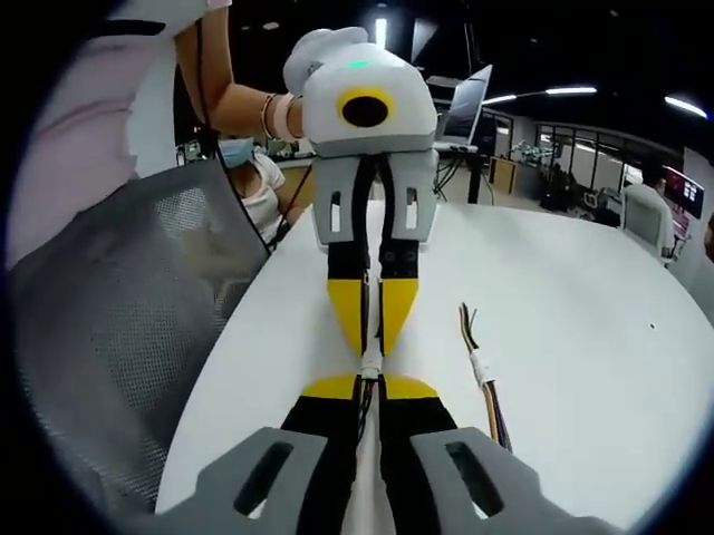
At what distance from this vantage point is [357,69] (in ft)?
0.267

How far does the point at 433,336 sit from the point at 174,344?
0.241 meters

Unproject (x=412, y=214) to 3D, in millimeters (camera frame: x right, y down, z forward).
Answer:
(29, -34, 141)

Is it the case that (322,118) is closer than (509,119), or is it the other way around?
(322,118)

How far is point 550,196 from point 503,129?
2181mm

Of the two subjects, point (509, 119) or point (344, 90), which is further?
point (509, 119)

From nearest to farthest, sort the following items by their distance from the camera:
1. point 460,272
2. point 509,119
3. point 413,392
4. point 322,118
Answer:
1. point 413,392
2. point 322,118
3. point 460,272
4. point 509,119

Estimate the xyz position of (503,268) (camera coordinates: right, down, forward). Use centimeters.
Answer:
(20.0, -0.3, 29.9)

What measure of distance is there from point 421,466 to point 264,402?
14.4 centimetres

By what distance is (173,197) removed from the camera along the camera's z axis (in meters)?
0.193

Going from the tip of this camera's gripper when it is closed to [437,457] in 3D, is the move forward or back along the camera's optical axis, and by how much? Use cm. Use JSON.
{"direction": "back", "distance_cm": 8.3}

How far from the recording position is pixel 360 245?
14.3cm

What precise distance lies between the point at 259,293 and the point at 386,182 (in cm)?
19.6

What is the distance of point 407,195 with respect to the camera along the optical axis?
142mm

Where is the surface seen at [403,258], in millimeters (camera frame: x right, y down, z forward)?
(23, -7, 137)

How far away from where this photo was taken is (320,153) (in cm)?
14.0

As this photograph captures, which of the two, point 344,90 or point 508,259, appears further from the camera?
point 508,259

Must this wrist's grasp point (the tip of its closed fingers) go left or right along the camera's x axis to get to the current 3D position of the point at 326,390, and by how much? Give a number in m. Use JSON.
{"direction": "left", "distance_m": 0.028}

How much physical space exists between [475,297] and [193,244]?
0.323 m

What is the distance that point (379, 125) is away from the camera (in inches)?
4.24

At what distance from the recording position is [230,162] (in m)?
0.592

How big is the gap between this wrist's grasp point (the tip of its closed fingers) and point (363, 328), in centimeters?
2.7

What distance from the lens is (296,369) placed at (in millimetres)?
174

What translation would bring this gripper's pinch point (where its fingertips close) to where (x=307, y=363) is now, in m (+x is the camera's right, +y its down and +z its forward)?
(-0.058, 0.022, 0.052)

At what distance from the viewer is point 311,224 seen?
443mm

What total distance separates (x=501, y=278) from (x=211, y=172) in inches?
16.44

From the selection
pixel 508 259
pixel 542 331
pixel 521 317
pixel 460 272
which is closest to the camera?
pixel 542 331
